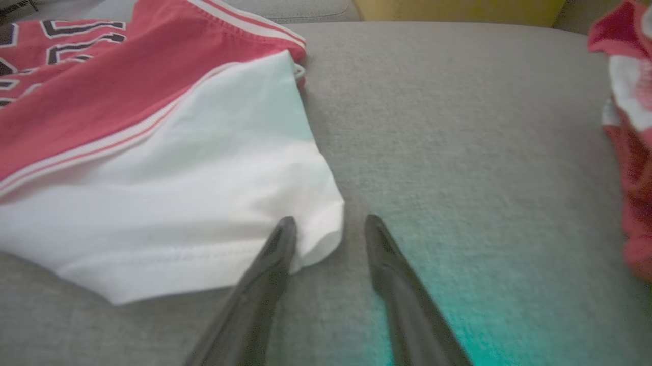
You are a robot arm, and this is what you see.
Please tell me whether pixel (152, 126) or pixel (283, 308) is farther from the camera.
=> pixel (152, 126)
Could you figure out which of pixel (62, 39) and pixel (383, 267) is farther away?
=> pixel (62, 39)
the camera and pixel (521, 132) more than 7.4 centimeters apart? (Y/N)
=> Y
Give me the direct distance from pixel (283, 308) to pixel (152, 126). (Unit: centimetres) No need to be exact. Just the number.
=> 11
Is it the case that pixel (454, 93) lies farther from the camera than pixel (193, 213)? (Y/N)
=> Y
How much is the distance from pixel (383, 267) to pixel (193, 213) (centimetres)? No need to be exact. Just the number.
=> 7
